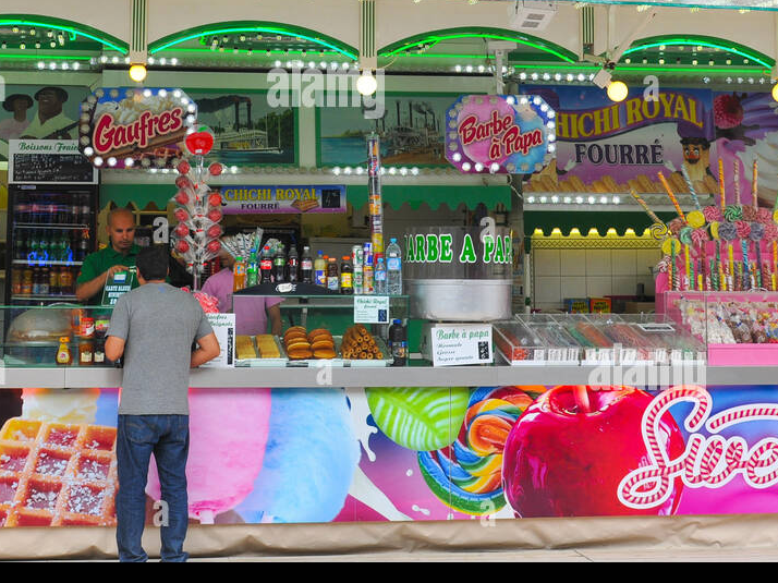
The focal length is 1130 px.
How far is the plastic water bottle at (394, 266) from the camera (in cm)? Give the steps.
Edges: (394, 237), (394, 295)
True size ≈ 31.3 cm
Size in pixels = 295 − 237 = 58 px
Distance = focal length × true size / size in pixels = 1130 × 31.3 / 58 = 609.8 cm
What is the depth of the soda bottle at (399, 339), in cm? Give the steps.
Edges: (397, 318), (399, 366)
True size ≈ 25.0 cm
Size in pixels = √((399 − 397)² + (366 − 318)²) = 48 px
Distance = focal length × true size / size in pixels = 1130 × 25.0 / 48 = 588.5 cm
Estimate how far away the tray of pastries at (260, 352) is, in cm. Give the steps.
Edges: (235, 357), (286, 357)
True size ≈ 26.2 cm
Size in pixels = 286 − 235 = 51 px
Distance = focal length × true size / size in pixels = 1130 × 26.2 / 51 = 580.5 cm
